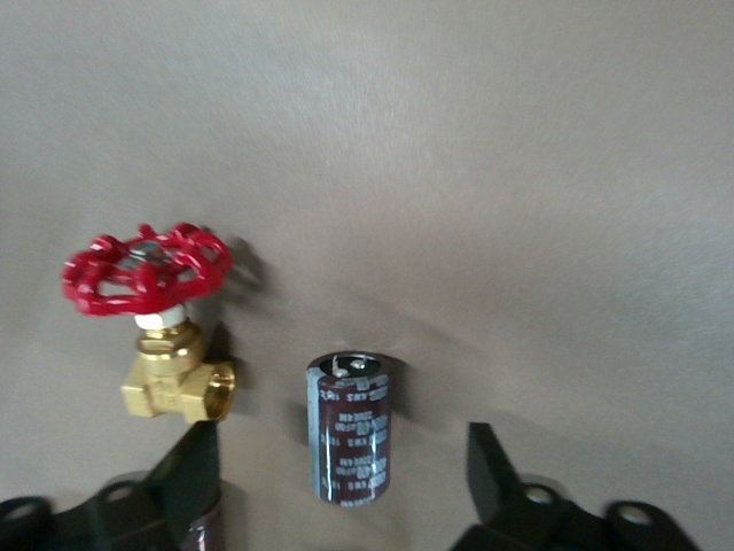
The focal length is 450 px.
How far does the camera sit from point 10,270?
0.194m

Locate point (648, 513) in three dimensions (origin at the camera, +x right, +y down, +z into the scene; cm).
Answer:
(6.0, 5.1, 9.6)

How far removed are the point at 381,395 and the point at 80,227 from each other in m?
0.142

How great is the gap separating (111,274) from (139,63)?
8.4 cm

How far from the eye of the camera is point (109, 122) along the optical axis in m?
0.171

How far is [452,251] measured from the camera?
155mm

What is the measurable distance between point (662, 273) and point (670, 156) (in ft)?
0.121

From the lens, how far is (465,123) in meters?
0.146

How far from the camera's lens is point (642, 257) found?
14.4 cm

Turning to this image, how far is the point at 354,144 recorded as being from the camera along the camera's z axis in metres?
0.154

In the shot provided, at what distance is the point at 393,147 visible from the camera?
0.152 meters

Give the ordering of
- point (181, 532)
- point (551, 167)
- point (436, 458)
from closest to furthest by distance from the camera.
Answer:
point (181, 532) → point (551, 167) → point (436, 458)

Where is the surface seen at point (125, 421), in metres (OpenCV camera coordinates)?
(-0.110, 0.064, 0.199)

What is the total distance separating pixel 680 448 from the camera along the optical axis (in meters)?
0.154

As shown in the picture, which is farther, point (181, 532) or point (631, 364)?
point (631, 364)

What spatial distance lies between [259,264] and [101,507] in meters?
0.093

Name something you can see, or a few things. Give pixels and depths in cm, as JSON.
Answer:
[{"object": "dark brown capacitor", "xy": [352, 427], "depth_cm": 14.6}, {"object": "brass valve", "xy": [155, 310], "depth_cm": 13.2}]

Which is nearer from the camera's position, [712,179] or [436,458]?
[712,179]
